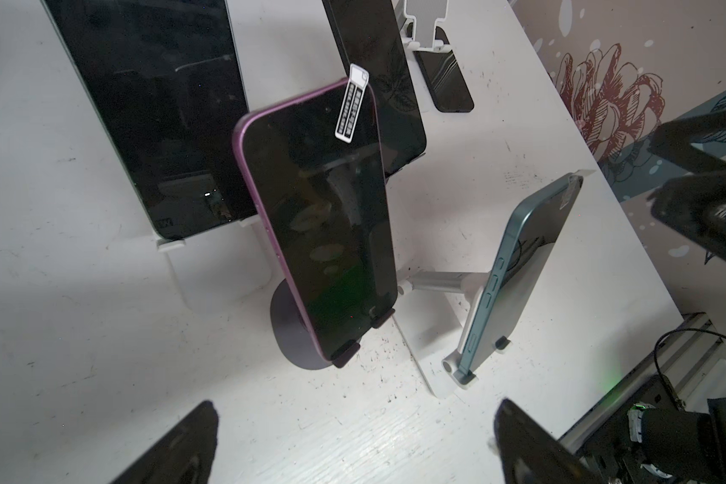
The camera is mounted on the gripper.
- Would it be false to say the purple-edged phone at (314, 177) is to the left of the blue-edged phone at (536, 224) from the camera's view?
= no
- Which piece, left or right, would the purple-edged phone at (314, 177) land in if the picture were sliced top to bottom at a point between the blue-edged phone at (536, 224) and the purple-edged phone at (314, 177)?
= left
